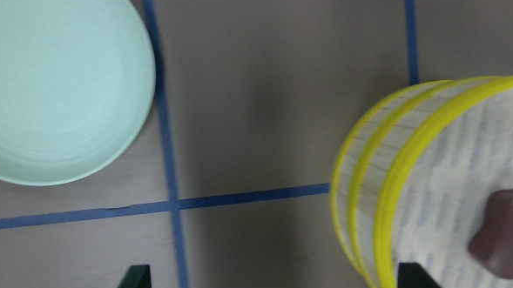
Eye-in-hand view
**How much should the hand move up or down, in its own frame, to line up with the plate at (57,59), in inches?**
3.9 inches up

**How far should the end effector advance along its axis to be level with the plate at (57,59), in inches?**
8.6 inches

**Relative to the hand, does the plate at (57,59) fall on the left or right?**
left

